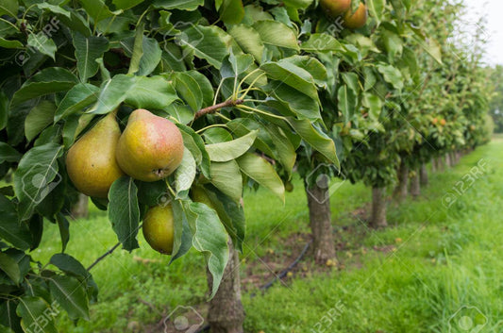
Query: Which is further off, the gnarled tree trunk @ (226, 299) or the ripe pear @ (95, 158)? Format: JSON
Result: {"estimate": "gnarled tree trunk"}
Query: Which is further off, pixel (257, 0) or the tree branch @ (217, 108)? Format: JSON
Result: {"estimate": "pixel (257, 0)"}
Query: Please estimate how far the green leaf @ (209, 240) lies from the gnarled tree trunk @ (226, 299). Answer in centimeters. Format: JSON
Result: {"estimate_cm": 106.1}
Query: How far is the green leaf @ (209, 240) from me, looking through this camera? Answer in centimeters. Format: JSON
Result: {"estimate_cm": 68.0}
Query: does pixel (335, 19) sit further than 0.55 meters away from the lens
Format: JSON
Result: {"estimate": true}
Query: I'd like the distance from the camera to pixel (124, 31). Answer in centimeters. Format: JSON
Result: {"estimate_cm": 78.1}
